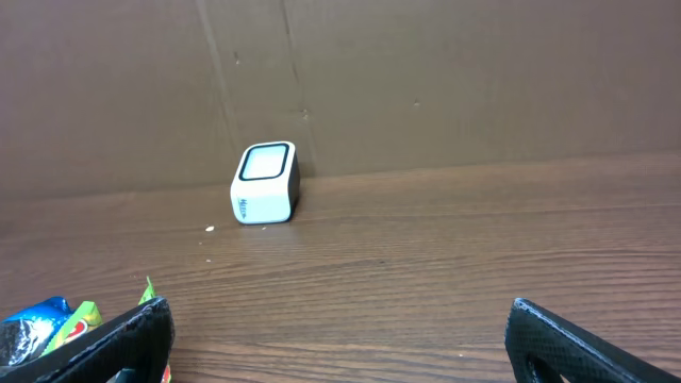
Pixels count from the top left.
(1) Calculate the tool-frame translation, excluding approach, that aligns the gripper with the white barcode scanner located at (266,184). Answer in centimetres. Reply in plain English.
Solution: The sideways and vertical offset from the gripper's axis to the white barcode scanner located at (266,184) is 10.5cm to the left and 13.0cm down.
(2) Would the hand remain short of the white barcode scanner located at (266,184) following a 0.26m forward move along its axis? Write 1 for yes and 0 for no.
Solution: 1
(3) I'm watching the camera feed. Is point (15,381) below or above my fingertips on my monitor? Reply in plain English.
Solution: Point (15,381) appears below the fingertips in the picture.
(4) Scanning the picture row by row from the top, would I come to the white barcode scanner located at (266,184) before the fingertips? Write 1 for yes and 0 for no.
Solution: 1.
